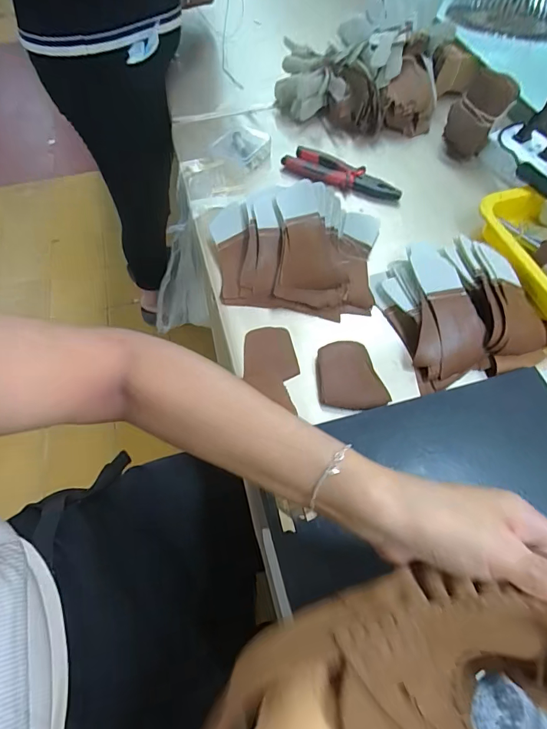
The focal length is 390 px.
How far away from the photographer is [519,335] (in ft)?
1.41

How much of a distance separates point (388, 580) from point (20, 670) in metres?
0.21

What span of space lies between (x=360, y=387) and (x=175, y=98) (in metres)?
0.77

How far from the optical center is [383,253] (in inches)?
21.69

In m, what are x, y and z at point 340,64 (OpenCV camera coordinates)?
(0.110, -0.488, 0.641)

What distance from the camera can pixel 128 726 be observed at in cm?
31.3

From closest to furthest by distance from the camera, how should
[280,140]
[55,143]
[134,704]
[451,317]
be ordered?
[134,704] → [451,317] → [280,140] → [55,143]

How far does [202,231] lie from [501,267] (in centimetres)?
38.1

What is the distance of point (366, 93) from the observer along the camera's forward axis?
593 millimetres

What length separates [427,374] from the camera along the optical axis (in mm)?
424

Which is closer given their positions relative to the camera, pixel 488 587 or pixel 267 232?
pixel 488 587

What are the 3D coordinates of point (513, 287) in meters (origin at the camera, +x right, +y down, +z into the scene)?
(0.270, -0.086, 0.443)

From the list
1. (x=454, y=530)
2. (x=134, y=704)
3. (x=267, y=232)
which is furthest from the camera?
(x=267, y=232)

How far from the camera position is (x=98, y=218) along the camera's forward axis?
63.03 inches

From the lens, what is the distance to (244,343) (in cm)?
46.3

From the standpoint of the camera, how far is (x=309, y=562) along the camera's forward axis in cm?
32.0

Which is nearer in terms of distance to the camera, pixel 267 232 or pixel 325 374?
pixel 325 374

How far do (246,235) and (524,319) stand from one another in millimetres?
337

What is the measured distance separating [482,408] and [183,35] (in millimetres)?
874

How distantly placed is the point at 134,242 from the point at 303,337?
0.72 m

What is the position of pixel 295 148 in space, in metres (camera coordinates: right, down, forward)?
(0.035, -0.344, 0.627)

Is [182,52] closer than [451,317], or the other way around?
[451,317]

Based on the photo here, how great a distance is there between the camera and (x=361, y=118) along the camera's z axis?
61.8 centimetres
